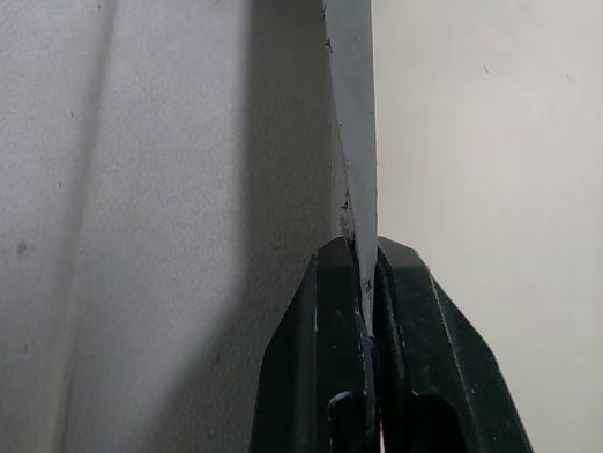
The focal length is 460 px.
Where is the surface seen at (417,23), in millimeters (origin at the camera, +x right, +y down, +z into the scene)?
(34, -61, 133)

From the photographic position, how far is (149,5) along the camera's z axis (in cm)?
12.4

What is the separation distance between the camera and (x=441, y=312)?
0.066m

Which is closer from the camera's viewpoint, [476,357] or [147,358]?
[476,357]

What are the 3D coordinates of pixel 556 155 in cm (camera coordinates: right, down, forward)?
(7.2, -2.0, 12.6)

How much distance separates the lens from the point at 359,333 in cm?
6.5

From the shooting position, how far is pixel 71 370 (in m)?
0.092

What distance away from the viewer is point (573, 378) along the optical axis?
0.359 feet

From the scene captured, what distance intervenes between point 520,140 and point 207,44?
9.1 centimetres

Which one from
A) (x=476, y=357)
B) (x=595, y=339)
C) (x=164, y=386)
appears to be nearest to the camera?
(x=476, y=357)

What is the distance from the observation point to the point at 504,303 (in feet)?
0.374

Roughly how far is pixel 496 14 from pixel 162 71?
0.329ft

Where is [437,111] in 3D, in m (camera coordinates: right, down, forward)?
(0.038, -0.032, 0.126)

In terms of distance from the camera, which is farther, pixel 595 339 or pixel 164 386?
pixel 595 339

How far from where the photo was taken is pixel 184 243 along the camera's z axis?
4.01 inches

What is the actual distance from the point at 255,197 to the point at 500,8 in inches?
3.88

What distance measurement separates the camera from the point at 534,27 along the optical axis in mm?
135

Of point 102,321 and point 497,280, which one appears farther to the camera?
point 497,280

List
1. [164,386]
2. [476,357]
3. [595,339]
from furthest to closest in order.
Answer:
1. [595,339]
2. [164,386]
3. [476,357]

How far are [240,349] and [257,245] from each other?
0.074 ft

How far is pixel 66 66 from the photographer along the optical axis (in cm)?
11.5

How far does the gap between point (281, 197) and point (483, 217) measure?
5.5 cm

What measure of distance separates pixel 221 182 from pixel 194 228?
0.013m
